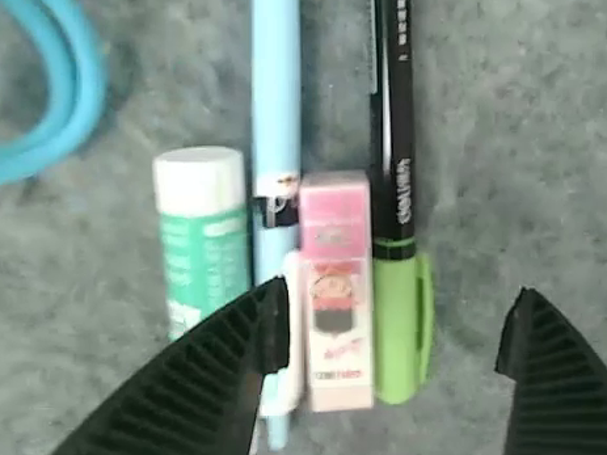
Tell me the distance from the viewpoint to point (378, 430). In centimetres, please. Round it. 17cm.
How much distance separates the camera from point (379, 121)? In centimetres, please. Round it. The depth is 14cm.
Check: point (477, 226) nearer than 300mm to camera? Yep
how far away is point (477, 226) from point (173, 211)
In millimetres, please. I'd say 76mm.
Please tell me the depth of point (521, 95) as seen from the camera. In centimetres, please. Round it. Estimated at 14cm.
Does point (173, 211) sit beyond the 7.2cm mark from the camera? Yep
